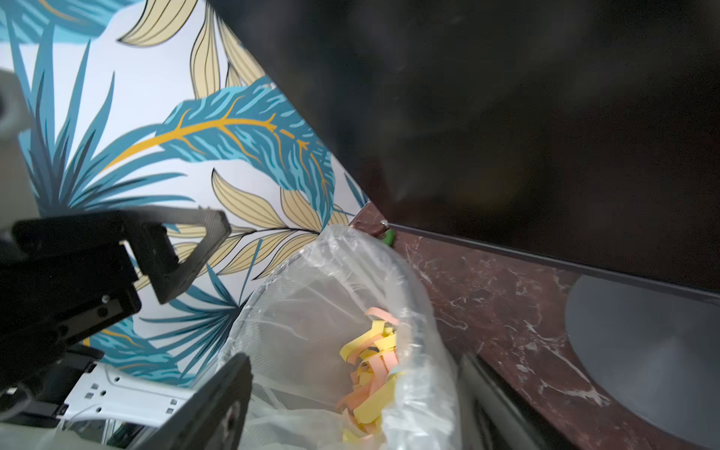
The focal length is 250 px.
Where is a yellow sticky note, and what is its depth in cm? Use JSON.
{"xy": [378, 324], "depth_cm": 40.6}
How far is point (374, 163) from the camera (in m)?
0.268
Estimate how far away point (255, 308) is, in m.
0.316
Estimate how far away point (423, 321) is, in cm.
18.6
